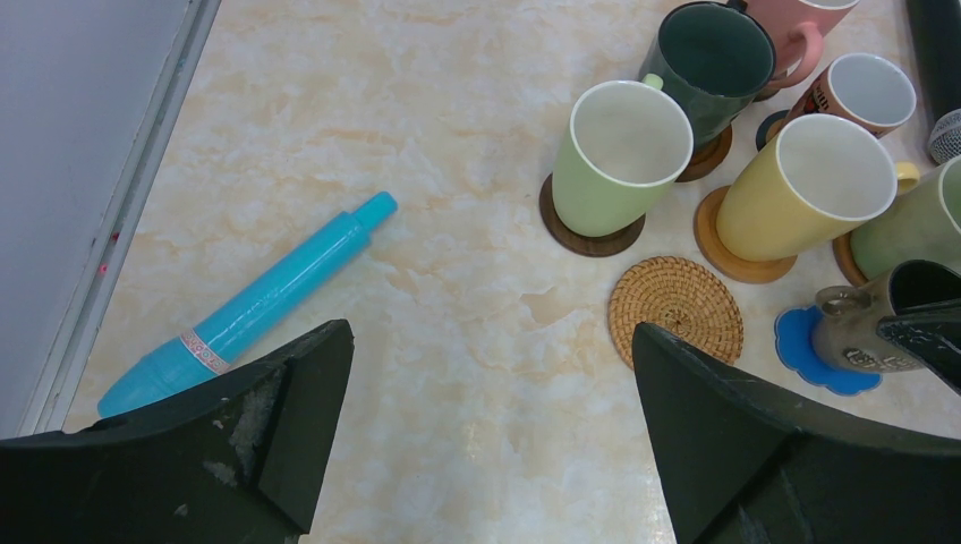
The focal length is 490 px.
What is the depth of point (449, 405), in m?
0.35
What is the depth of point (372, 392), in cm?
35.0
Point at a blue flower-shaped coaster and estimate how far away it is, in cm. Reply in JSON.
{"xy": [796, 322], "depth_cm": 39.2}
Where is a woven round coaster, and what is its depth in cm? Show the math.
Location: (669, 294)
Edges: (607, 313), (737, 309)
Size in the image = √((737 − 607)² + (313 − 309)²) = 130 px
Actual size ≈ 10.7 cm
Depth = focal length × actual size / size in the image = 490 × 10.7 / 130 = 40.3 cm
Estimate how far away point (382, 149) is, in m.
0.42
